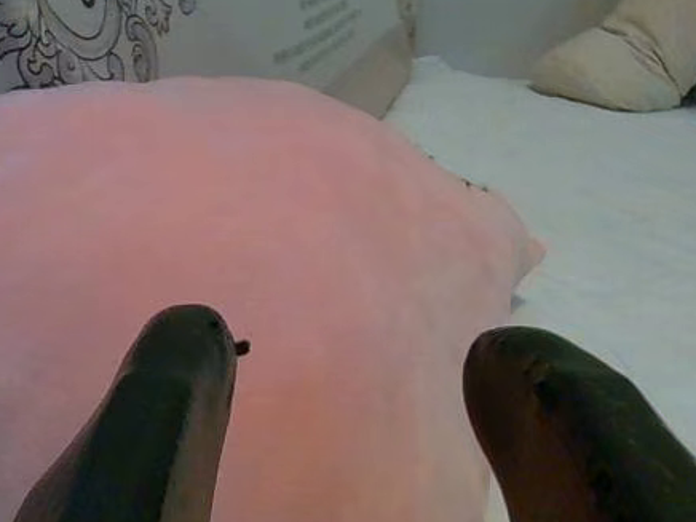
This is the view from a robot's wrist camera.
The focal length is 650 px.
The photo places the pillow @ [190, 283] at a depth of 17.7 centimetres.
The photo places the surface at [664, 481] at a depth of 6.3 centimetres.
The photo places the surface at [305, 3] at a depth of 68.0 centimetres.
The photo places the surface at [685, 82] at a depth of 113.9 centimetres.
